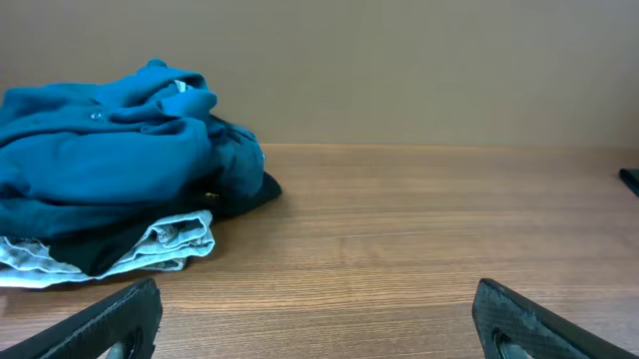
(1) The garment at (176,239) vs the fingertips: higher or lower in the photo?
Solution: higher
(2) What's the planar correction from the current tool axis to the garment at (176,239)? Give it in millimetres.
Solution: 139 left, then 118 down
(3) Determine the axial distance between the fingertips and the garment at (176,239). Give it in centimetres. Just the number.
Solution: 18.4
